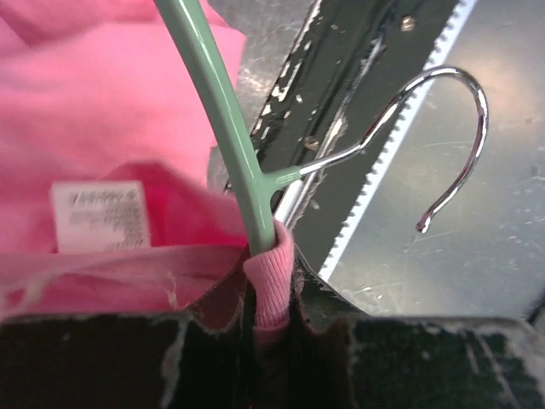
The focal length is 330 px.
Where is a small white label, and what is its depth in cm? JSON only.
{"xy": [100, 216], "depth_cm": 17.0}
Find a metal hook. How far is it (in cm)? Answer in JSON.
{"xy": [455, 72], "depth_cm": 29.6}
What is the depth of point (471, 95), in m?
0.31
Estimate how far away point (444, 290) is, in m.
0.37
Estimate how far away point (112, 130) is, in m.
0.20
